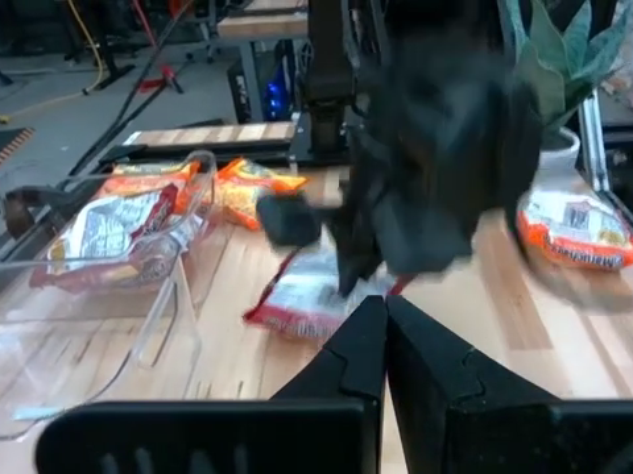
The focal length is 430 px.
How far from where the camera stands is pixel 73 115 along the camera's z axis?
364.8 centimetres

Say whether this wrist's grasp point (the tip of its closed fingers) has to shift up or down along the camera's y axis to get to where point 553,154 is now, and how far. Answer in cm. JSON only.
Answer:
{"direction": "up", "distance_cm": 12.2}

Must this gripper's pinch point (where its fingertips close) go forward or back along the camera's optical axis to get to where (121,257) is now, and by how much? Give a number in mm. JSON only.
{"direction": "forward", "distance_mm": 275}

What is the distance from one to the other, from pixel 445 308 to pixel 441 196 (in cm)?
24.8

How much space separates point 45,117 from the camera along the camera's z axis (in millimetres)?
3643

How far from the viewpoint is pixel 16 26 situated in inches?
189.13

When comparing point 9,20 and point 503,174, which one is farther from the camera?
point 9,20

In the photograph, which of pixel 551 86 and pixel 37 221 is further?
pixel 37 221

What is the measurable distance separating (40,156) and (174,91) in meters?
1.301

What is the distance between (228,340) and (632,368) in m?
0.361

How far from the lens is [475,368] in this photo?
66 mm

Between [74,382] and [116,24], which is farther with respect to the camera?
[116,24]

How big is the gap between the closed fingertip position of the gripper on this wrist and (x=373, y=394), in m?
0.050

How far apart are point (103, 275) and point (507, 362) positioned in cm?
37.4

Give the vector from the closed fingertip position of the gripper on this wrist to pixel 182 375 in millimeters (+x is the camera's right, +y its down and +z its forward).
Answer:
(-136, 104, 280)

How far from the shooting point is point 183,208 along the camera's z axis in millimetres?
518

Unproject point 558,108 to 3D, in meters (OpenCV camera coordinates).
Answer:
(0.284, -0.151, 0.482)

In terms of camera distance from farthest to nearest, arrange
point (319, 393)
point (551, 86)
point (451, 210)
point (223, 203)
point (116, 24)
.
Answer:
point (116, 24) > point (223, 203) > point (551, 86) > point (451, 210) > point (319, 393)

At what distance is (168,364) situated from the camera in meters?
0.401

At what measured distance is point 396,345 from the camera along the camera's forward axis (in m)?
0.085

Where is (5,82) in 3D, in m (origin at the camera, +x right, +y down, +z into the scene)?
(-3.261, -1.631, 4.687)

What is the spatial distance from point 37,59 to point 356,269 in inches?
234.40

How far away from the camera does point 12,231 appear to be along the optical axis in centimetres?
57.3

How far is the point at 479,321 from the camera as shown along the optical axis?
0.402m

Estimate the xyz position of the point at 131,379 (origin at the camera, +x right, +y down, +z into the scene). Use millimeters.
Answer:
(-166, 129, 391)

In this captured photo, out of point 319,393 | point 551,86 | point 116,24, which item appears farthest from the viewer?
point 116,24

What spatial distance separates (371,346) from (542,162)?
0.523 meters
